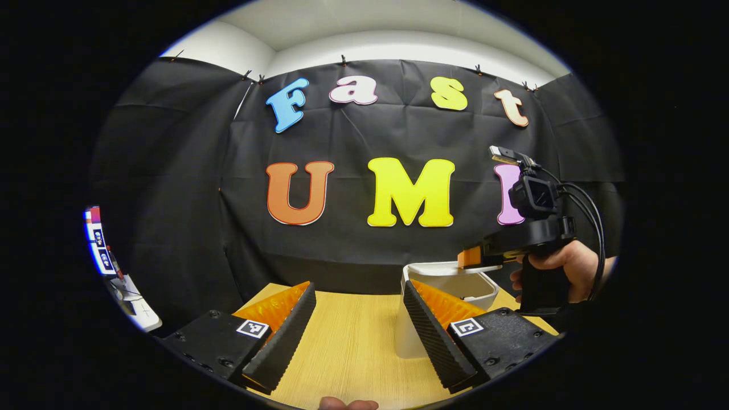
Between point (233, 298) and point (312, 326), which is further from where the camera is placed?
point (233, 298)

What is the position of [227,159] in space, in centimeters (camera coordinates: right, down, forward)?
(-61.3, -26.1, 63.6)

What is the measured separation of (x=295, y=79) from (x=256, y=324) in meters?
1.059

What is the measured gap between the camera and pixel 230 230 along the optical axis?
0.652 meters

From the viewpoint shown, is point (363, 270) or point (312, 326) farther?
point (363, 270)

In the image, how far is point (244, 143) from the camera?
63.8cm

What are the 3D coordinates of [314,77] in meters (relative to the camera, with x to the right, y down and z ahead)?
(-0.237, -0.750, 0.661)

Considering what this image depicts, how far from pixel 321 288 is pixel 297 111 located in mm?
878

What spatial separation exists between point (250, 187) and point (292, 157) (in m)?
0.231

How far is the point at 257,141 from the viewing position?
0.659 meters

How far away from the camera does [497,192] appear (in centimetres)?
60.1

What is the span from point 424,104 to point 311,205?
68.3 centimetres

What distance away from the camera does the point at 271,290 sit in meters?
0.609

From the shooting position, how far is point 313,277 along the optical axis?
26.76 inches

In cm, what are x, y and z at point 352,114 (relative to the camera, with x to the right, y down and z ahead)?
(-3.8, -44.7, 66.2)

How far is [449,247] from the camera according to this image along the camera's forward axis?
66.4cm

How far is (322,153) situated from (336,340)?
73.1 cm

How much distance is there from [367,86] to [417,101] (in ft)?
0.787

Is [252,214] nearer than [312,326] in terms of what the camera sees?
No

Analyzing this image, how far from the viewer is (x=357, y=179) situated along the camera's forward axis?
2.197ft

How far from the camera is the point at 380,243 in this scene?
671 millimetres
